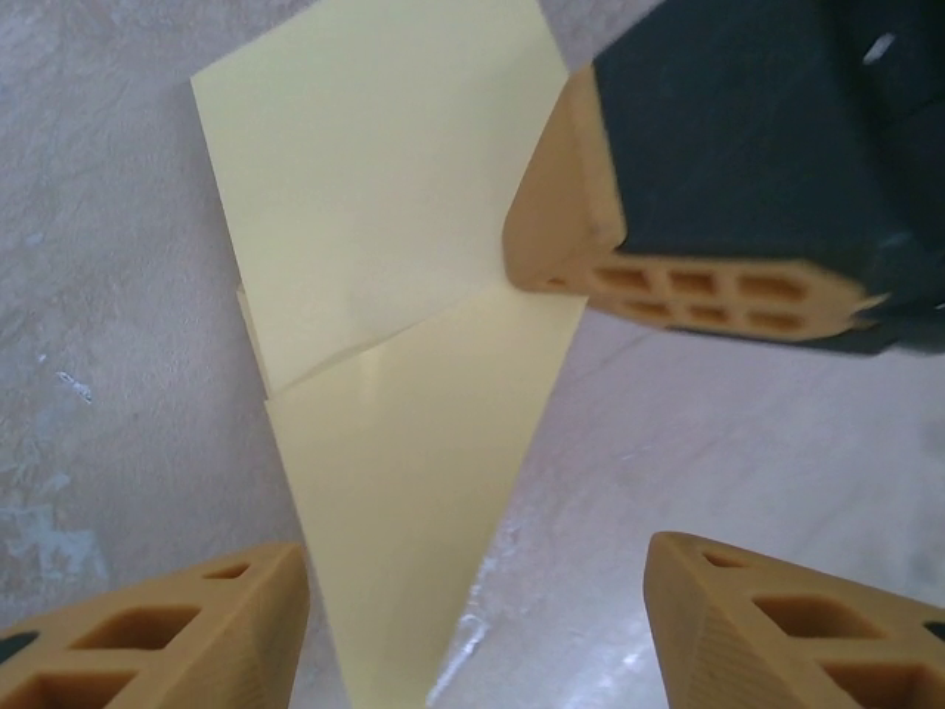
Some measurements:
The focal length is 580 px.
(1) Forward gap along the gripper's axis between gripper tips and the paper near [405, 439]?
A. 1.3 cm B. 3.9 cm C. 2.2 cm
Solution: B
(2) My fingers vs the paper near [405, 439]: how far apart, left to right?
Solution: Left: 1.5 cm
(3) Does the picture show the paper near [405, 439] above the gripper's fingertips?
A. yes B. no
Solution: A
